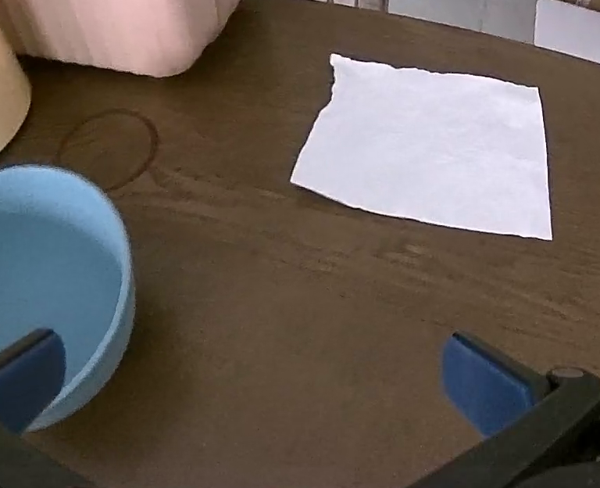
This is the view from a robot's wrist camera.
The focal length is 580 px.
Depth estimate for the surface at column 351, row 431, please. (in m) 0.292 m or so.
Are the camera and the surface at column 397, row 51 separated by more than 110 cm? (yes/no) No.
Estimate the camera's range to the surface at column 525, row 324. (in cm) Close to 31.6 cm.
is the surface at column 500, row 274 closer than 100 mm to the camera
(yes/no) No.
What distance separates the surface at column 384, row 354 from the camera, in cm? That's 31.3 cm.
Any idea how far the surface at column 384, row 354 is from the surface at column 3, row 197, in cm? Roughly 23.4 cm.
